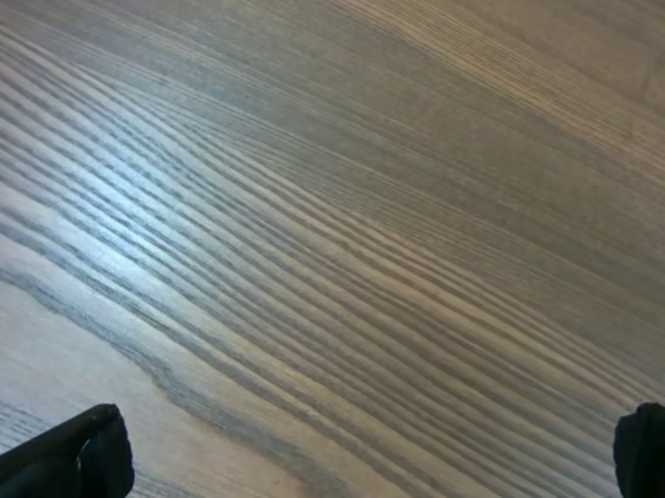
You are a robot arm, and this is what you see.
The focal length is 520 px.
Input: Which is closer to the camera if you compare the surface at (390, 50) and the surface at (268, 444)?
Output: surface at (268, 444)
Input: Tell me the distance from the camera to the surface at (414, 469). (Unit: centimetres)
Output: 23.9
Input: Tell me the distance from the viewpoint to the surface at (279, 196). (Unit: centimetres)
Output: 27.6
